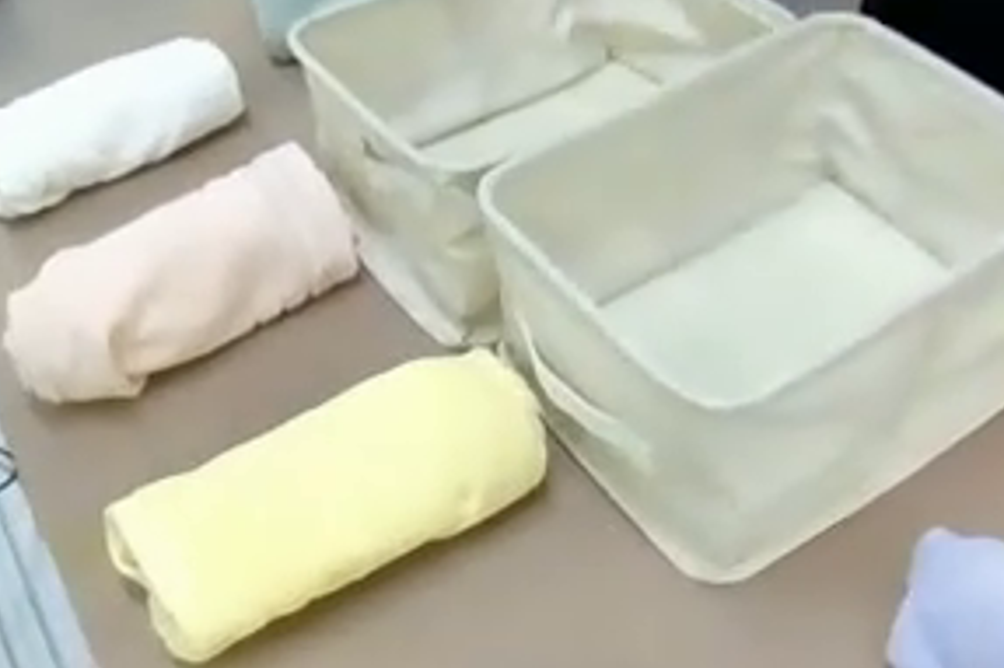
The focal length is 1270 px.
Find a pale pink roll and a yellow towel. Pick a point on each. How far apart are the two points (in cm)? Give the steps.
Pale pink roll: pixel (225, 260), depth ~ 78.6 cm
Yellow towel: pixel (435, 445), depth ~ 63.8 cm
Offset in the image plane ~ 15.8 cm
Depth offset = 78.6 - 63.8 = 14.8 cm
Total distance = sqrt(offset in the image plane**2 + depth offset**2) = sqrt(15.8**2 + 14.8**2) = 21.6 cm
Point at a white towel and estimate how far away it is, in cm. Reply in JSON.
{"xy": [124, 113], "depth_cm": 96.4}
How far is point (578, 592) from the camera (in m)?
0.63
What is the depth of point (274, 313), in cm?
82.4
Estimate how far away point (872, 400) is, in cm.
56.5
